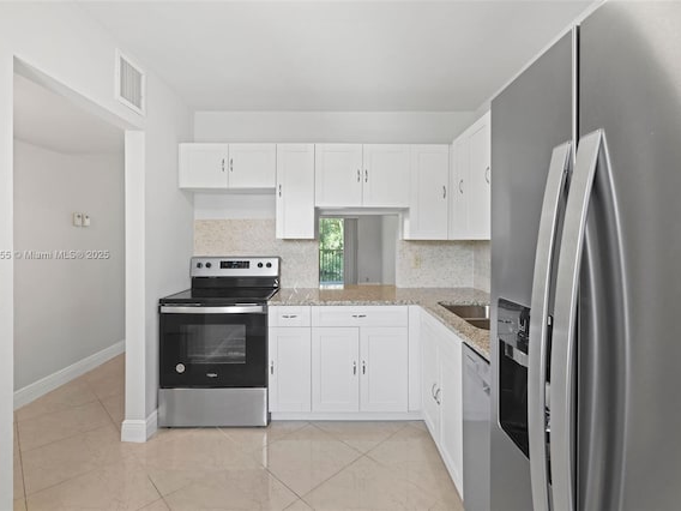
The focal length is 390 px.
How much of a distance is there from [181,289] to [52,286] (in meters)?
1.47

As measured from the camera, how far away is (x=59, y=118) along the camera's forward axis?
2.85 metres

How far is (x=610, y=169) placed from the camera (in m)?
0.59

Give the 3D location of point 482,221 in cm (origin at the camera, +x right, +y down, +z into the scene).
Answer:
(90, -22, 247)

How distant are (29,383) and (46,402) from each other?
0.75ft

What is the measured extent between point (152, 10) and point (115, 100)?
1.82 feet

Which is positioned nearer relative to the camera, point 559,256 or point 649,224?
point 649,224

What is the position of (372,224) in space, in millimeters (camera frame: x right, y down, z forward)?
(287, -277, 3526)

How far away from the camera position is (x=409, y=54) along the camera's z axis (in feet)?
8.05

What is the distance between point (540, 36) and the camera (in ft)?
7.39

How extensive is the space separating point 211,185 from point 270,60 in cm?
113

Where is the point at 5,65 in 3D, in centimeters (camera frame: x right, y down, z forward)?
(-131, -74, 151)

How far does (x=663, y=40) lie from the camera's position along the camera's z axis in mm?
513

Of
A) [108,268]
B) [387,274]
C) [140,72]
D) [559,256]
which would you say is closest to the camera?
[559,256]

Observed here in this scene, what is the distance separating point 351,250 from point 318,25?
6.14 feet

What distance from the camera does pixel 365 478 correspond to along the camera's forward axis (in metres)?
2.20

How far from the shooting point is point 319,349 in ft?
9.35

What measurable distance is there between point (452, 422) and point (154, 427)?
2.05 meters

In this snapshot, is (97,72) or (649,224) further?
(97,72)

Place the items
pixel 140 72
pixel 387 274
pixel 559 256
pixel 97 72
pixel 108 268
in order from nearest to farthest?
1. pixel 559 256
2. pixel 97 72
3. pixel 140 72
4. pixel 387 274
5. pixel 108 268

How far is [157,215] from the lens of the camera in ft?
9.22

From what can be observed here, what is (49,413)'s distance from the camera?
307 centimetres

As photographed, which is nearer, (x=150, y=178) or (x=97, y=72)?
(x=97, y=72)
